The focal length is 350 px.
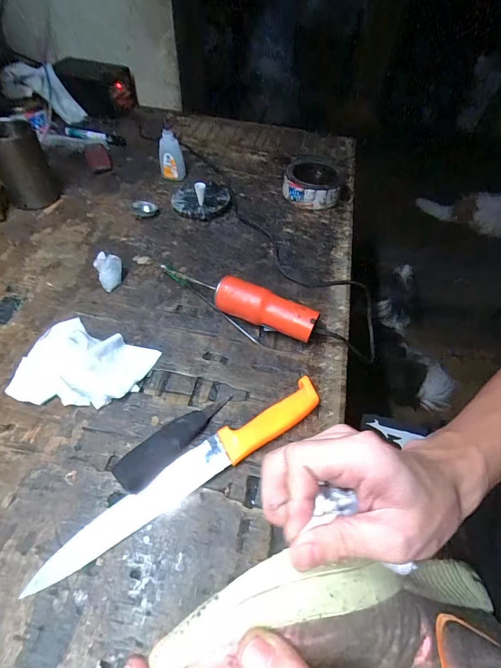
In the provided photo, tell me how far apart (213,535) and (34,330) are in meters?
0.314

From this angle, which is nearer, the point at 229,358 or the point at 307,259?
the point at 229,358

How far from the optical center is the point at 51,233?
541mm

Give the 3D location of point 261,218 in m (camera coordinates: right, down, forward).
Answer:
(0.019, -0.195, 0.586)

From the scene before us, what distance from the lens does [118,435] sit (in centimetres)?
34.7

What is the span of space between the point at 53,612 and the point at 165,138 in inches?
25.93

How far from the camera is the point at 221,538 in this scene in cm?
29.5

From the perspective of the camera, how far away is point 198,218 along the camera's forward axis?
0.566m

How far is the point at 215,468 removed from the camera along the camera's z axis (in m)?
0.326

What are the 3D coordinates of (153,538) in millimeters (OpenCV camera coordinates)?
(-81, 172, 292)

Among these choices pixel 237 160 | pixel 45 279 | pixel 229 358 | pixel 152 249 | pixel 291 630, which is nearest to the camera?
pixel 291 630

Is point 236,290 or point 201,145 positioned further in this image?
point 201,145

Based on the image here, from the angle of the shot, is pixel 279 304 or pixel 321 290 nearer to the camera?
pixel 279 304

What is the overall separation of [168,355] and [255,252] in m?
0.218

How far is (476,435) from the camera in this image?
24.9 centimetres

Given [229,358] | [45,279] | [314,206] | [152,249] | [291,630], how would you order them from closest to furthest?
[291,630]
[229,358]
[45,279]
[152,249]
[314,206]

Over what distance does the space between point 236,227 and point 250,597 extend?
0.497 meters

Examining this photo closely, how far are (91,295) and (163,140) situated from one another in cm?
33.5

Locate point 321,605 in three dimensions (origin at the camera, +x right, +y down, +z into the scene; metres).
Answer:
(0.036, 0.135, 0.173)

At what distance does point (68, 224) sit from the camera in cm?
56.2

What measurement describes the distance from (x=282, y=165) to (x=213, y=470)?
2.023 ft

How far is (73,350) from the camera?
0.382 meters

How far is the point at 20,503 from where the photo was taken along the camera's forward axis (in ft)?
0.996
